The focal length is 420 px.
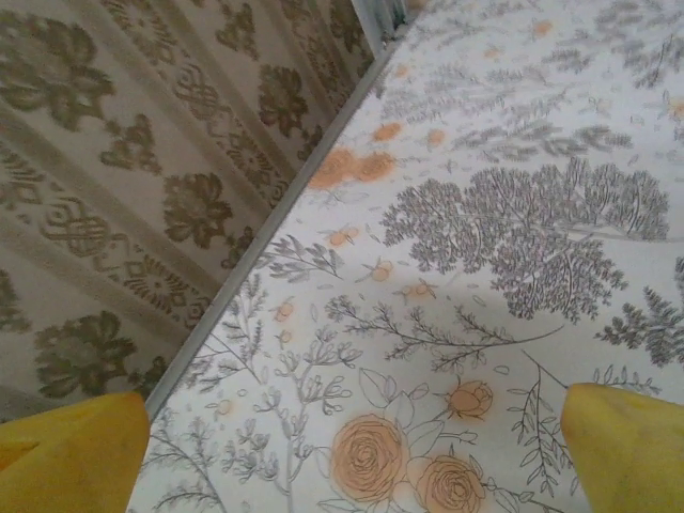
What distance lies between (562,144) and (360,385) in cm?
18.9

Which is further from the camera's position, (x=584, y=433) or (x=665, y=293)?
(x=665, y=293)

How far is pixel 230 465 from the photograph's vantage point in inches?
8.88

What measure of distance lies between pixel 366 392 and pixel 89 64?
0.902ft

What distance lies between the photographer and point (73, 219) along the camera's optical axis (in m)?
0.28

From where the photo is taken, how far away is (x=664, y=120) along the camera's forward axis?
0.771 ft

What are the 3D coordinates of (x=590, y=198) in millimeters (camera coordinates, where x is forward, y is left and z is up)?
(226, -134, 32)

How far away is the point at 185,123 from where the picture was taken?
0.33 metres

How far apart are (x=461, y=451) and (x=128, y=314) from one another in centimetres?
26.6

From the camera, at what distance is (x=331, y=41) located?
44.7cm

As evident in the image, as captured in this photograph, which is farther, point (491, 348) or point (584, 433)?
point (491, 348)

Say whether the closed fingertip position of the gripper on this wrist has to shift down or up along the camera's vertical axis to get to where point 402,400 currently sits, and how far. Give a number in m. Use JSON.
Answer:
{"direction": "down", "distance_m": 0.037}

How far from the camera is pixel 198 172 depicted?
0.35 meters

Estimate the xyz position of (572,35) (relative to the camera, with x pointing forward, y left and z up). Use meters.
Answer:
(0.309, -0.170, 0.166)

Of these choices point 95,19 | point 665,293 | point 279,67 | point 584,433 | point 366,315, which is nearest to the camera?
point 584,433

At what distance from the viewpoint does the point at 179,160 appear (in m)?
0.34

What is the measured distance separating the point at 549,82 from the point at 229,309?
277 millimetres

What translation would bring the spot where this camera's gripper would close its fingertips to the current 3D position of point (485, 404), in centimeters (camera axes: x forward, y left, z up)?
(9.6, -6.2, -3.3)

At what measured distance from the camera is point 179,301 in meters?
0.36

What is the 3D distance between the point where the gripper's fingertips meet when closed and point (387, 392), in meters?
0.12

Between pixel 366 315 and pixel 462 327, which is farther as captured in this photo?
pixel 366 315

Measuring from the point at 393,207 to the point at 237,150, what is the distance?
174mm

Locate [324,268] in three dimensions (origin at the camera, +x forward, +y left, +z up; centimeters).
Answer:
(27.9, 1.4, -0.8)

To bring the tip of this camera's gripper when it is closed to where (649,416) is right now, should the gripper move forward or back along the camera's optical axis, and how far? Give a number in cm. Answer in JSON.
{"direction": "back", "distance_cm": 2.0}

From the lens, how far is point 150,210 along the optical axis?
324 mm

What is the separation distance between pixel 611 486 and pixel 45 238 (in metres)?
0.32

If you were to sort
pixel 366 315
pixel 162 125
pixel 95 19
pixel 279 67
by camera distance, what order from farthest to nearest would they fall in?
pixel 279 67, pixel 162 125, pixel 95 19, pixel 366 315
